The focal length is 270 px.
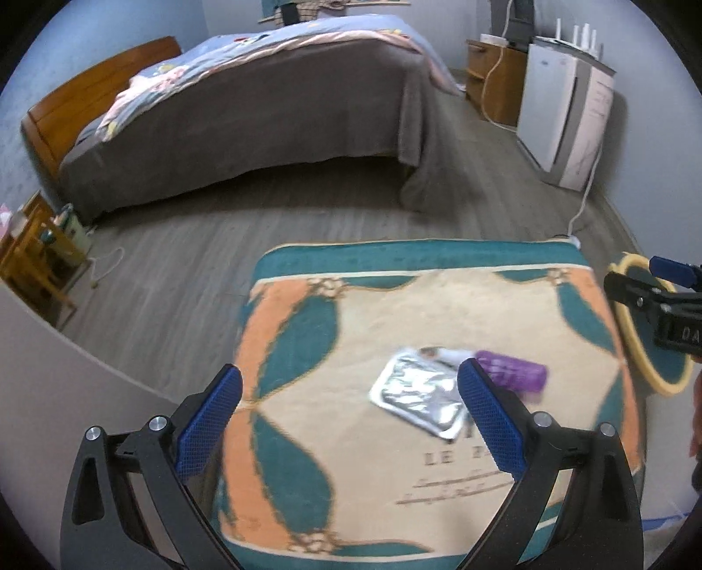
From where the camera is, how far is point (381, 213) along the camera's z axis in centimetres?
76.3

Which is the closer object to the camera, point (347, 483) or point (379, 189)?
point (347, 483)

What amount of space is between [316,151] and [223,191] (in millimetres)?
469

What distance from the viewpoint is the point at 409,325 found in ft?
0.991

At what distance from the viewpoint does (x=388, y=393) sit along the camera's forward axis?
0.844ft

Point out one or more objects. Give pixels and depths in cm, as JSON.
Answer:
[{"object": "flat silver foil wrapper", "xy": [419, 397], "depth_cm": 24.7}]

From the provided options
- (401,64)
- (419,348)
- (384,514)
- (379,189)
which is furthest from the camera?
(379,189)

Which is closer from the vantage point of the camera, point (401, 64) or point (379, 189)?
point (401, 64)

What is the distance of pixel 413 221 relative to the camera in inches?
28.87

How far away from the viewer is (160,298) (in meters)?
0.666

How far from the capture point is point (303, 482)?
0.211m

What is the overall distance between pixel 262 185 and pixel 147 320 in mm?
623

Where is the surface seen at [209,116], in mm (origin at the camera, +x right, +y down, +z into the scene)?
(-440, -539, 626)

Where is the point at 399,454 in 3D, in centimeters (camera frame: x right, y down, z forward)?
(4.6, 15.8, 22.2)

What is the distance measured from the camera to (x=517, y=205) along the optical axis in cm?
75.0

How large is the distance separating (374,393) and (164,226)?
1046mm

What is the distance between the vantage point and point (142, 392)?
0.245m

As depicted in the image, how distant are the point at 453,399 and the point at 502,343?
9.4cm
